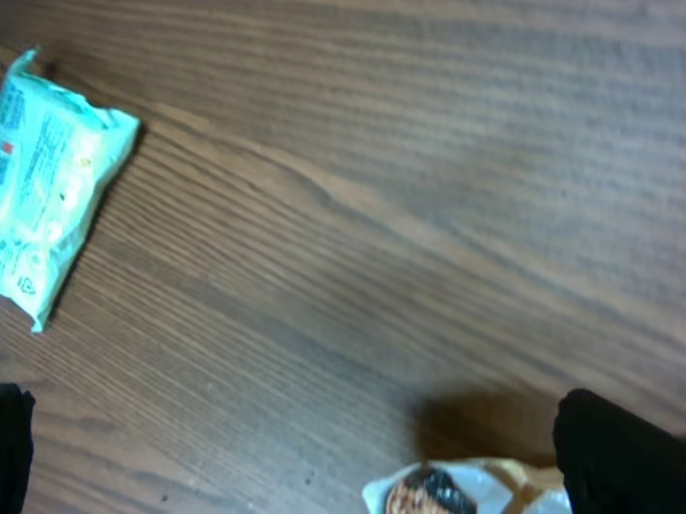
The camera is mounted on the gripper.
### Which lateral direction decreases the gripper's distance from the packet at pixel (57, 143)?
left

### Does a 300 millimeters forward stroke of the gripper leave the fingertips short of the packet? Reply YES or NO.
NO

